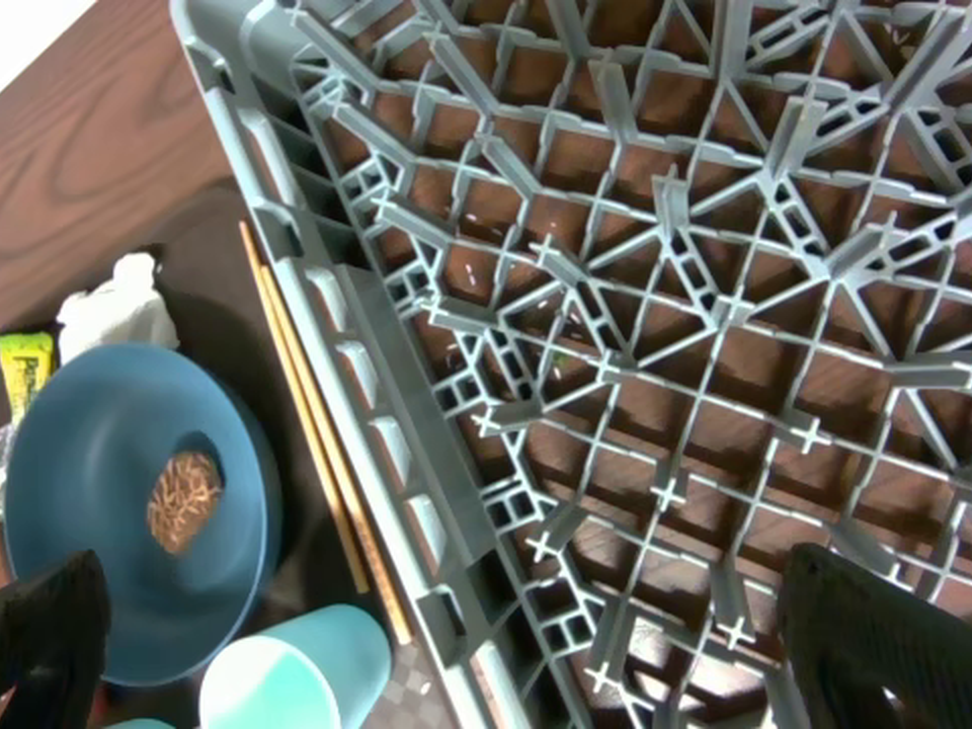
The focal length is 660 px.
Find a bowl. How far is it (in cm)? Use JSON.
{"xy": [130, 408], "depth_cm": 43.6}
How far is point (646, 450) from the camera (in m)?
0.33
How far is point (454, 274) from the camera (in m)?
0.37
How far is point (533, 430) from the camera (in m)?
0.35
